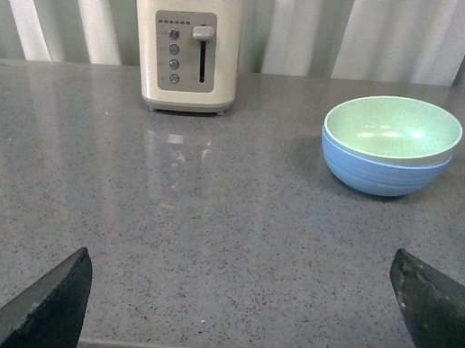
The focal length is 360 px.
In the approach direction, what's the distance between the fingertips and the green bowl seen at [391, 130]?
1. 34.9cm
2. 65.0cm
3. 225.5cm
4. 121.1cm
1
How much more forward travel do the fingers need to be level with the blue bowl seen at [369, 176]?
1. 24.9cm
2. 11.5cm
1
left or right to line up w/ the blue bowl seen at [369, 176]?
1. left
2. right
2
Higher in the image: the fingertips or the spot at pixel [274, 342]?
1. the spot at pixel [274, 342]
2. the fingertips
2
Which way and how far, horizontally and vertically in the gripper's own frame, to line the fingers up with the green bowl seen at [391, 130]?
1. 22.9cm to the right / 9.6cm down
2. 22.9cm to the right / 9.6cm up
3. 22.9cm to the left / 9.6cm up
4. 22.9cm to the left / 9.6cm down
1
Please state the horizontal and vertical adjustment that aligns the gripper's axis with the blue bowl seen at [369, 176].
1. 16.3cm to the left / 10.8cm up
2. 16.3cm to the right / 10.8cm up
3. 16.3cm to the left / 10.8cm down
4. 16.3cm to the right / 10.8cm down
4
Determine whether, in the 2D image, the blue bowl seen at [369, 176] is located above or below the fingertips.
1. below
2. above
2
